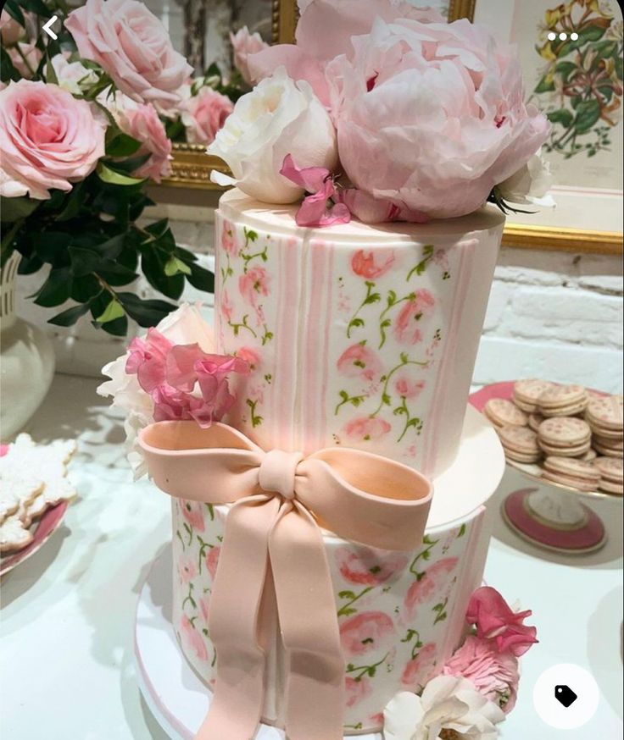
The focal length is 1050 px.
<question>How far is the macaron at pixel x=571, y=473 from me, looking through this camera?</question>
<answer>About 84.3 centimeters.</answer>
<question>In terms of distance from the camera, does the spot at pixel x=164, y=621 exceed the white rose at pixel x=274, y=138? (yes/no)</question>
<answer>Yes.</answer>
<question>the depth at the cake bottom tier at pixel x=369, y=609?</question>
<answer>About 61.9 centimeters.</answer>
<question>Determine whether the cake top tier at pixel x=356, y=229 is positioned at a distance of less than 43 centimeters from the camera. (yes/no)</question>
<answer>No.</answer>
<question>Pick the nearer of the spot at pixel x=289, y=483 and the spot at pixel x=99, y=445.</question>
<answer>The spot at pixel x=289, y=483.</answer>
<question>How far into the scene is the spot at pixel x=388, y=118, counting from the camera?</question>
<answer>About 54.3 centimeters.</answer>
